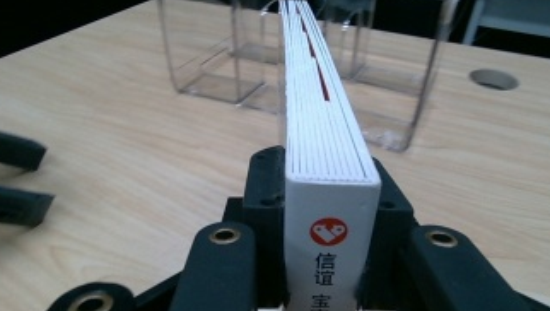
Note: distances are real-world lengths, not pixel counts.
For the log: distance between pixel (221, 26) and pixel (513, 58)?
About 13.6 inches.
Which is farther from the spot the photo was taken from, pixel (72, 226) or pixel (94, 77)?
Pixel (94, 77).
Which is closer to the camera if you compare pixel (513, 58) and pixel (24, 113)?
Pixel (24, 113).
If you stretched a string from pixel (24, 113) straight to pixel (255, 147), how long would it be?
About 9.3 inches.
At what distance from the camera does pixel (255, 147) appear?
About 12.3 inches.
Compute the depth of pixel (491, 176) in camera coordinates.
About 10.9 inches.
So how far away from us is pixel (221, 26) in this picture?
About 17.1 inches.
